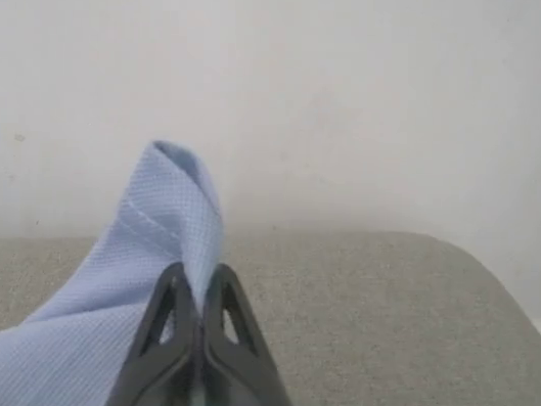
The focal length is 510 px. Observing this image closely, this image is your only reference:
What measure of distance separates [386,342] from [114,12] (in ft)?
1.12

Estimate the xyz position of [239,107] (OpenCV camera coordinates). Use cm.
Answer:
(-3.1, -9.2, 49.3)

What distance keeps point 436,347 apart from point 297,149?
237mm

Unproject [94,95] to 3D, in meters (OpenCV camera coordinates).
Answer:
(-0.165, -0.101, 0.458)

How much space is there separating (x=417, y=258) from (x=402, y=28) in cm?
20.7

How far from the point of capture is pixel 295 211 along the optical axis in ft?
1.94

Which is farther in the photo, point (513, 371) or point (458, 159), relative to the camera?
point (458, 159)

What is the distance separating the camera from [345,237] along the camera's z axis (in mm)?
488

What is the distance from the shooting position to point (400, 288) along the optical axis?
1.437ft

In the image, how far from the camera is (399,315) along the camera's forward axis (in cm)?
41.1

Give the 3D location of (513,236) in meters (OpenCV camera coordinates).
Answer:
(0.299, 0.043, 0.670)

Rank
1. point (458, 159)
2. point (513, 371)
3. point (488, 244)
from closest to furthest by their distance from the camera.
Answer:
point (513, 371) < point (458, 159) < point (488, 244)

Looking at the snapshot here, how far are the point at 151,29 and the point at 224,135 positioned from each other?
0.13 meters

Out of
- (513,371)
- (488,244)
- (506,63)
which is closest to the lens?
(513,371)

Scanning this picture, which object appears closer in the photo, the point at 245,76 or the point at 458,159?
the point at 245,76

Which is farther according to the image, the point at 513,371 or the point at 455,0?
the point at 455,0

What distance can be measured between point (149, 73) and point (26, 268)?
204mm

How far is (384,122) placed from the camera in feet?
1.74

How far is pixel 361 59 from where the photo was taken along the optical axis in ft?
1.58

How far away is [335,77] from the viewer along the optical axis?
489mm

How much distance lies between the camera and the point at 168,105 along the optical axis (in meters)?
0.48

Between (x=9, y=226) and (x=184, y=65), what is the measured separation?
10.89 inches

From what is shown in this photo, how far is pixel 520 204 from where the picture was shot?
2.078 feet
